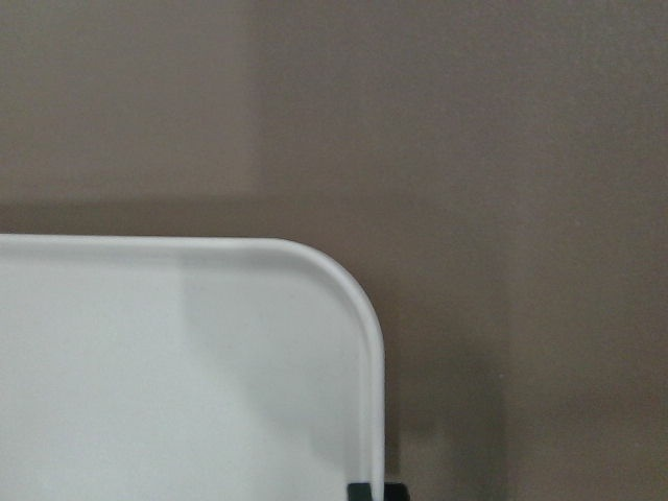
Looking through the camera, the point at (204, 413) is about 6.8 inches away.
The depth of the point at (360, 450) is 6.1 inches.
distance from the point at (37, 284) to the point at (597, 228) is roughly 7.8 inches
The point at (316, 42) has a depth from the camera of 6.1 inches.
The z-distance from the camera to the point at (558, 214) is 5.5 inches.
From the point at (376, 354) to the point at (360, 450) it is 1.3 inches.
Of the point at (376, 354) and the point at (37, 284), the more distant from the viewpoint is the point at (37, 284).
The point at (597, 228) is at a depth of 5.4 inches.
